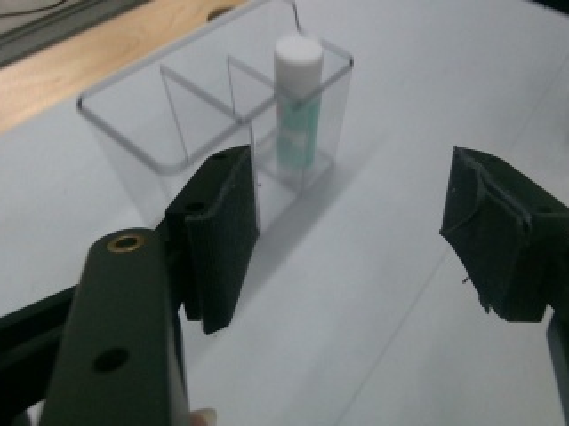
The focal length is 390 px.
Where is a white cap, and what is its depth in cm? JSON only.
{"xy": [297, 48], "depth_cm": 22.2}
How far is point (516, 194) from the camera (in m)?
0.086
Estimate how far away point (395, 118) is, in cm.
31.6
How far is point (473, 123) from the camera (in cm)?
32.2
